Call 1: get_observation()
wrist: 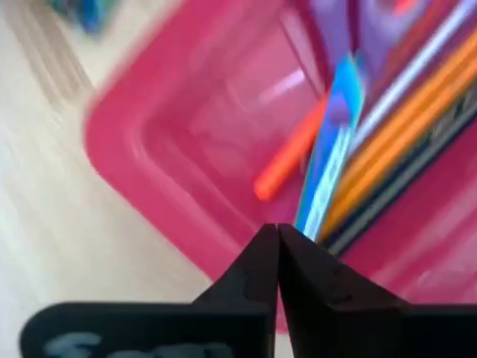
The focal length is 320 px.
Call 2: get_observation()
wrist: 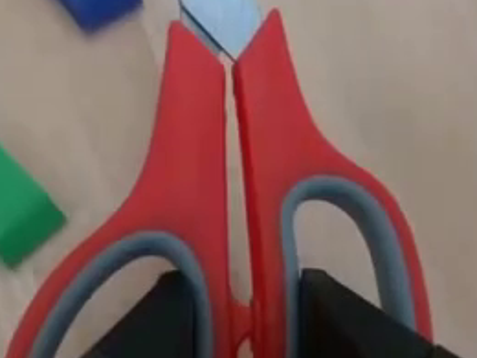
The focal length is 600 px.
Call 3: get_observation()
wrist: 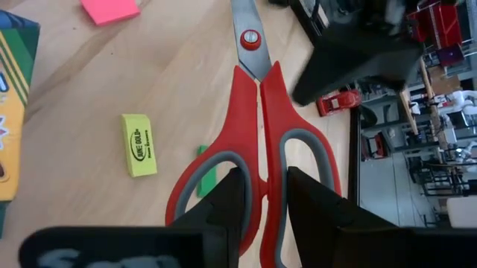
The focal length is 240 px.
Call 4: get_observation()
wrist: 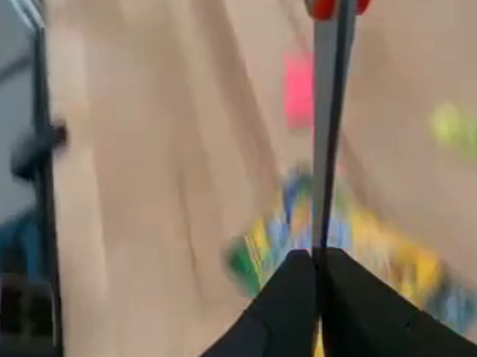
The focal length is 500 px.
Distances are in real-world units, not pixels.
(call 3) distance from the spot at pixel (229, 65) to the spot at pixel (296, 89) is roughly 17.1 cm
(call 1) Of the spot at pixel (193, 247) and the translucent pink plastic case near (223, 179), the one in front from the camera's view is the spot at pixel (193, 247).
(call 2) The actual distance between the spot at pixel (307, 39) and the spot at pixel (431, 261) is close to 7.3 cm.
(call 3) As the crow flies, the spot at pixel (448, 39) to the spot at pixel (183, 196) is 419.2 cm.
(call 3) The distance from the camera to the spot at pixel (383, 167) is 349.9 cm.
